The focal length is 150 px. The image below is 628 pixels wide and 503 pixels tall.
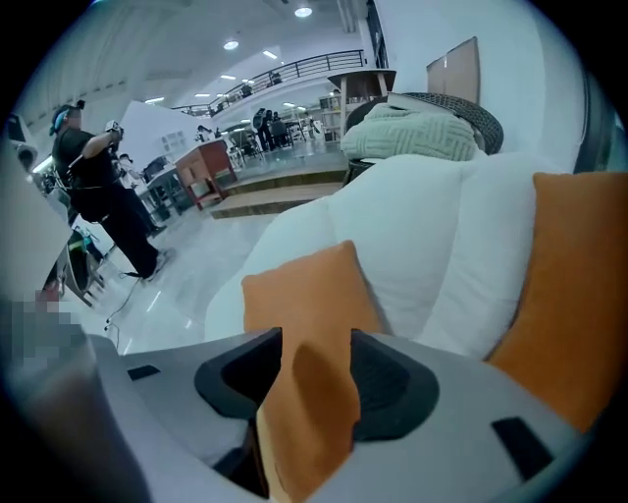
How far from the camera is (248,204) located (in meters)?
1.174

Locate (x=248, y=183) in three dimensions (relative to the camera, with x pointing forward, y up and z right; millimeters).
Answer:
(1356, 748, -648)

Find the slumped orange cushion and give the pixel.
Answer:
(305, 294)

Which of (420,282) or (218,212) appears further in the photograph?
(218,212)

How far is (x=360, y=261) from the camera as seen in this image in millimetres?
243

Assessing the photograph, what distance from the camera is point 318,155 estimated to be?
1.429m

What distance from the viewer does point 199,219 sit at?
1.503m

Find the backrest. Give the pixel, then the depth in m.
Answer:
(432, 225), 0.192 m

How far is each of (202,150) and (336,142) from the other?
2186mm

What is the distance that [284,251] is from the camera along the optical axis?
0.271 meters

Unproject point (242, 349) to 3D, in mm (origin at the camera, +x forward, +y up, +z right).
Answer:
(60, -44, -33)

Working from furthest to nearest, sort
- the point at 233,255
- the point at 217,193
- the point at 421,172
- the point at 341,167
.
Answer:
the point at 217,193, the point at 341,167, the point at 233,255, the point at 421,172

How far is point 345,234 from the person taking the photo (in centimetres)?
26.2

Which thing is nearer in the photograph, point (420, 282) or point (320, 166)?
point (420, 282)

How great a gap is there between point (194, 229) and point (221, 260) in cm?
88.4

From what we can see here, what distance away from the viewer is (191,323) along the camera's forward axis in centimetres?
58.5

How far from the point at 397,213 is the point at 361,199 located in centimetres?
7.0

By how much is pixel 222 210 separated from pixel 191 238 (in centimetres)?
41.8

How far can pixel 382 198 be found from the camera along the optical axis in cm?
23.1
